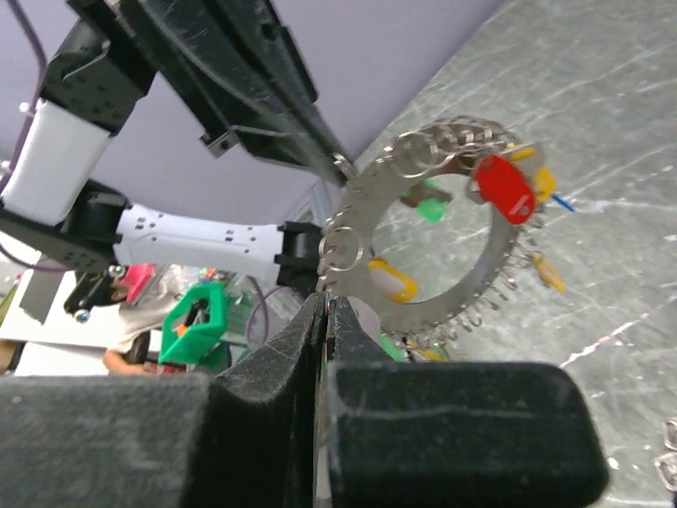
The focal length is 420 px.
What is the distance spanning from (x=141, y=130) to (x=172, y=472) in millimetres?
764

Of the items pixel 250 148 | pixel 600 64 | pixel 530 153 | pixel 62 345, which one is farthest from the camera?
pixel 62 345

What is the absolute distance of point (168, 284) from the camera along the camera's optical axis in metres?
1.53

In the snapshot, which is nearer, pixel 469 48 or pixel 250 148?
pixel 250 148

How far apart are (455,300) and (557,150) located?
0.29m

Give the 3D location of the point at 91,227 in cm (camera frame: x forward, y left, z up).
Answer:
(47.1, 29.1, 2.7)

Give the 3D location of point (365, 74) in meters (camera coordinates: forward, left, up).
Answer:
(0.713, -0.033, 0.303)

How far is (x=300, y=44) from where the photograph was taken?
2.156ft

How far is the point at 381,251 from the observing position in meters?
0.63

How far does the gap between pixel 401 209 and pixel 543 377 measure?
23.72 inches

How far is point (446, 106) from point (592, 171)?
0.905 feet

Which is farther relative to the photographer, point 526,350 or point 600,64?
point 600,64

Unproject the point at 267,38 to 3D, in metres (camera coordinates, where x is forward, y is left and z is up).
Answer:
(0.203, 0.039, 0.104)

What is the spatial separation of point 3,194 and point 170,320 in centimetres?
60.1

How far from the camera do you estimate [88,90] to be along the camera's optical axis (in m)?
0.30

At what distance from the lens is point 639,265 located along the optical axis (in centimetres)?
36.7

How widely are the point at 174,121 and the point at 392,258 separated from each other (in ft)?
1.41

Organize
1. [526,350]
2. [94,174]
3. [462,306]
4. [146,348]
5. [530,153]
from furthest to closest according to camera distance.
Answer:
1. [146,348]
2. [94,174]
3. [526,350]
4. [462,306]
5. [530,153]

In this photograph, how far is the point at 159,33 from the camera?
20.2 centimetres

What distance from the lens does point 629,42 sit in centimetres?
45.4

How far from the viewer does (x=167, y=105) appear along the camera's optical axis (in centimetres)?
67.1

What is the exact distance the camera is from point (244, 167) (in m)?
0.79

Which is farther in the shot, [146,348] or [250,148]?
[146,348]
